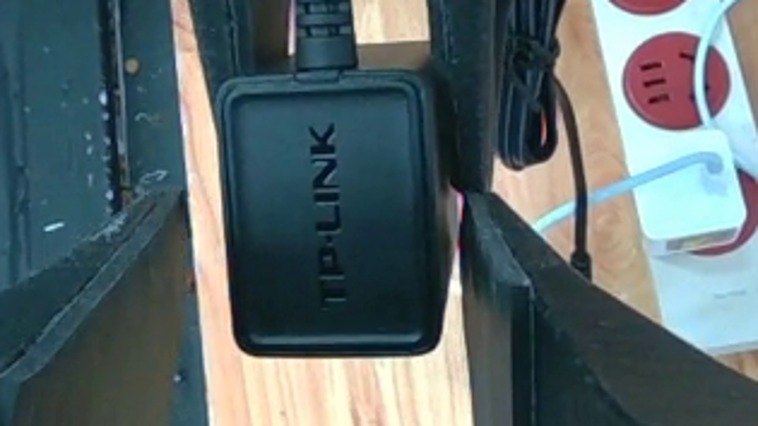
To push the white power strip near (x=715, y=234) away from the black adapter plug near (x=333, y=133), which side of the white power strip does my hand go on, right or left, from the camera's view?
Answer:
left
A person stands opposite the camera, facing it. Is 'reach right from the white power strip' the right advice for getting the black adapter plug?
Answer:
yes
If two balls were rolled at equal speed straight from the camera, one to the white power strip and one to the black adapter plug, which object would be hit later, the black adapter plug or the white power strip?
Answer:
the white power strip
